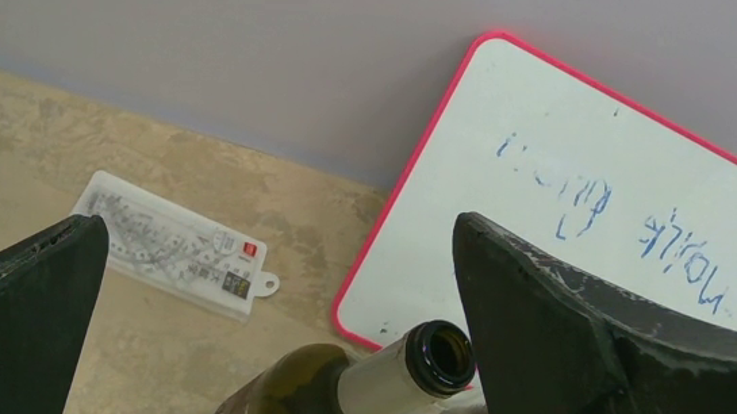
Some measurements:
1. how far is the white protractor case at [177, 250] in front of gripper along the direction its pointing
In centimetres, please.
19
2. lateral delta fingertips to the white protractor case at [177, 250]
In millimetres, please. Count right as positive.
-107
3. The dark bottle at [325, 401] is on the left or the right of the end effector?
right
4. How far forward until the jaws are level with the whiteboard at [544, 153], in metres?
0.24
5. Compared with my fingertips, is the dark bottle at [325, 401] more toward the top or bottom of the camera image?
Bottom.
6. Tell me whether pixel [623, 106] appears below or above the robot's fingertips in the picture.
Above.
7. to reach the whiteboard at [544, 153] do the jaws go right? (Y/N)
Y.
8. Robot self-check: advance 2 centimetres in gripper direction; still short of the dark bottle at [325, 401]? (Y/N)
N.
